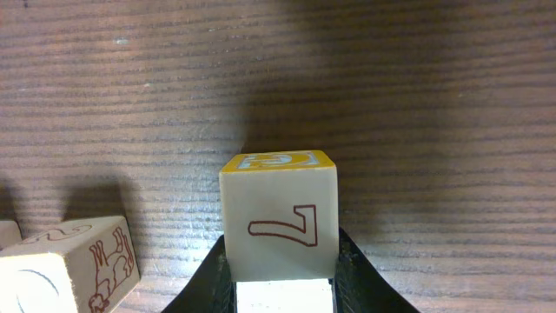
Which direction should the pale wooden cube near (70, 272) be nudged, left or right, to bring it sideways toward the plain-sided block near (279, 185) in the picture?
Right
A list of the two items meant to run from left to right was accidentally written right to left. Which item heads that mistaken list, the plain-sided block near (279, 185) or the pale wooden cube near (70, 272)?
The plain-sided block
